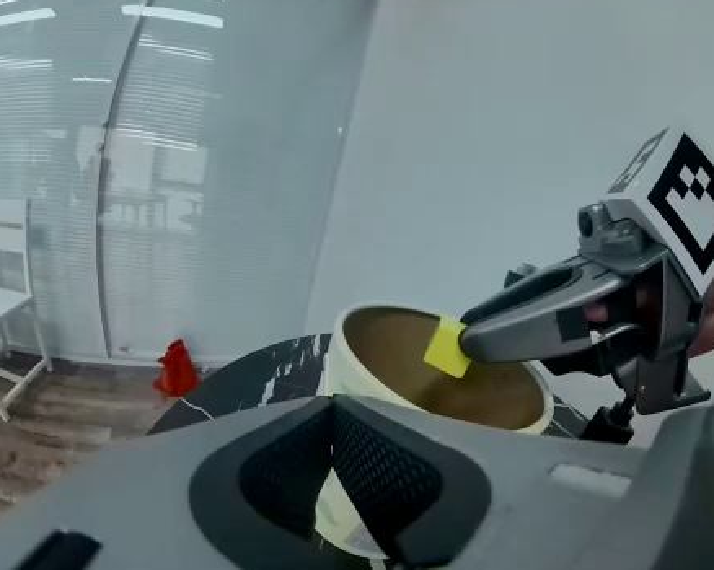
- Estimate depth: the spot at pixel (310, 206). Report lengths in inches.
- approx. 46.0in
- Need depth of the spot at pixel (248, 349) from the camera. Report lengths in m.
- approx. 1.297m
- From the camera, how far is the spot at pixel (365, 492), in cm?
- approx. 7.8cm
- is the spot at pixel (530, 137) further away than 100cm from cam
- no
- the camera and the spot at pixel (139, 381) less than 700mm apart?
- no
